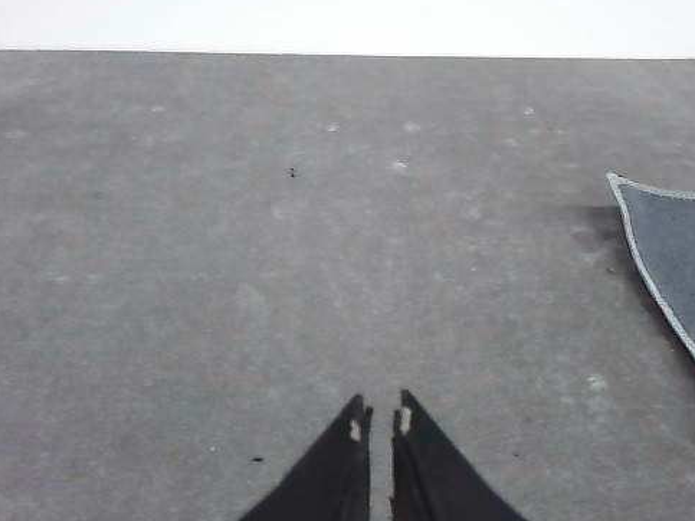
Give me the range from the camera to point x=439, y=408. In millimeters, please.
Its depth is about 278 mm.
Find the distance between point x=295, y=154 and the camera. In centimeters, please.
It's about 49.1 cm away.
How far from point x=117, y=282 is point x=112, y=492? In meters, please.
It comes to 0.136 m.
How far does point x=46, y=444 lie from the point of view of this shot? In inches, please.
About 10.3 in.
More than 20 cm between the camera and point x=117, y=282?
yep
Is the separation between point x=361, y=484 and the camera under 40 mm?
nope
